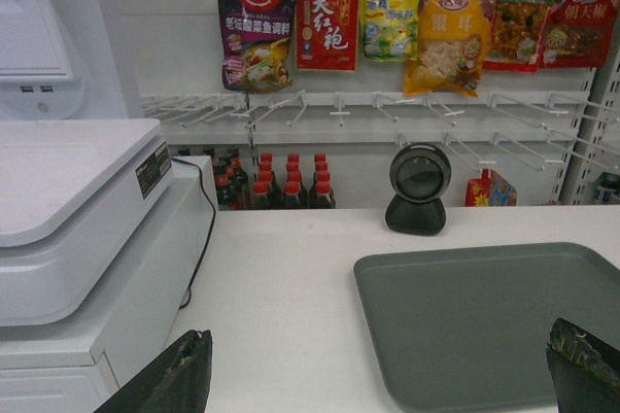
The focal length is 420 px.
Prompt: Is the gap between the fingertips and the white cash register at x=73, y=227 smaller than 0.7 m?
Response: Yes

